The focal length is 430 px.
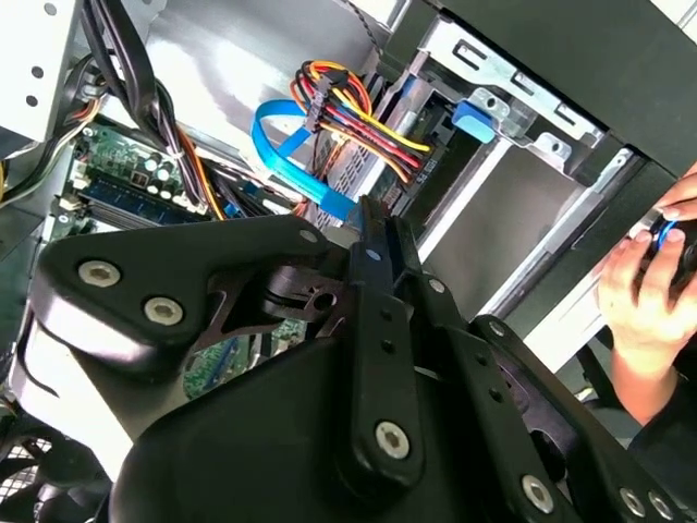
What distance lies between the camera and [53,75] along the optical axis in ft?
0.451

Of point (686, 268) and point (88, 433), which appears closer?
point (88, 433)

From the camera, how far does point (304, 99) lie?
0.567 ft

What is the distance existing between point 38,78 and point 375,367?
14.3 cm

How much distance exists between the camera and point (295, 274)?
110 mm

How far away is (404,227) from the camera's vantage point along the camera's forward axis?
153mm

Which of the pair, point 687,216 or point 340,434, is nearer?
point 340,434

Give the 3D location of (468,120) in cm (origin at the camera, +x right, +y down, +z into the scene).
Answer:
(4.5, -5.1, 16.1)

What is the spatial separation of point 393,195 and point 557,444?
0.116 metres

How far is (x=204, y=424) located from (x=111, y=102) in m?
0.287

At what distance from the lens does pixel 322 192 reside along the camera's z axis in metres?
0.179

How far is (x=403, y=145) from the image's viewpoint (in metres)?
0.167

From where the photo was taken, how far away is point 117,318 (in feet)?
0.219

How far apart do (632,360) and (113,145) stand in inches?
21.01

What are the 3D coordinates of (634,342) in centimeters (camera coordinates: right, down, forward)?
(29.0, 8.5, 43.1)

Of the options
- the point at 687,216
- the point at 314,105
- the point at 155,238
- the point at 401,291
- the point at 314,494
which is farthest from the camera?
the point at 687,216

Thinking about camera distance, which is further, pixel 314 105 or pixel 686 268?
pixel 686 268

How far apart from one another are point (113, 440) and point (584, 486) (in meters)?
0.088

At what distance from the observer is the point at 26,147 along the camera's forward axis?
211mm

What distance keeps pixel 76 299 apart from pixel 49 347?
0.012 metres

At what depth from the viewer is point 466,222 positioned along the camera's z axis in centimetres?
28.9

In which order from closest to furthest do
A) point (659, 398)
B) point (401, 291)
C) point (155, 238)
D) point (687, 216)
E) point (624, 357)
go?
1. point (155, 238)
2. point (401, 291)
3. point (687, 216)
4. point (624, 357)
5. point (659, 398)

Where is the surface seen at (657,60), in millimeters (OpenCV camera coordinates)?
(106, -67, 145)
